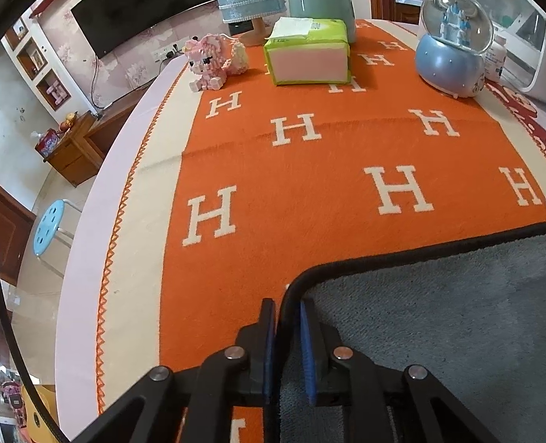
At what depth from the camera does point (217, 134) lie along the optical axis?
0.811 ft

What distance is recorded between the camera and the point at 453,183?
159 mm

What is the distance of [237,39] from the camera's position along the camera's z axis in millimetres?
446

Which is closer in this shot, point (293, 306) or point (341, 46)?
point (293, 306)

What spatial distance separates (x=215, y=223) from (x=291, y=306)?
0.093 meters

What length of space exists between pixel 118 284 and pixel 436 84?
16.30 inches

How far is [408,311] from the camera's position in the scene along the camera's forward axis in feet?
0.368

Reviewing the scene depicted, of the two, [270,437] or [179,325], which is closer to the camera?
[270,437]

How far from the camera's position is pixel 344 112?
22.6cm

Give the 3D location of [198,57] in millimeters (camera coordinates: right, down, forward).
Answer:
(-107, -237, 279)

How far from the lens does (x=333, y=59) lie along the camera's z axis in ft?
0.757

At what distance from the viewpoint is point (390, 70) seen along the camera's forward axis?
0.267m

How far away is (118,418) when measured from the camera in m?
0.041

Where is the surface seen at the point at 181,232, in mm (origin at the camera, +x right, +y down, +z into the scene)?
(-74, 8, 188)

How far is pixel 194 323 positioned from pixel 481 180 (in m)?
0.259

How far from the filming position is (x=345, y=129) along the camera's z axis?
21.1 cm

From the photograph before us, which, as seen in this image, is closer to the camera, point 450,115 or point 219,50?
point 450,115

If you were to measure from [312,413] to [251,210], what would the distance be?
14.3cm

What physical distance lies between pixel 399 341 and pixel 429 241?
0.073 meters

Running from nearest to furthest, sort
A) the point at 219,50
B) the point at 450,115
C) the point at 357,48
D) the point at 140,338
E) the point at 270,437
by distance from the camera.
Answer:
the point at 270,437
the point at 140,338
the point at 450,115
the point at 219,50
the point at 357,48

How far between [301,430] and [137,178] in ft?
0.912

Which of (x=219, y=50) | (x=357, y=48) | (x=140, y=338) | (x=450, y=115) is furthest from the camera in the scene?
(x=357, y=48)

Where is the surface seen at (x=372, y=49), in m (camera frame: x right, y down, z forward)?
(0.164, -0.300, 0.315)
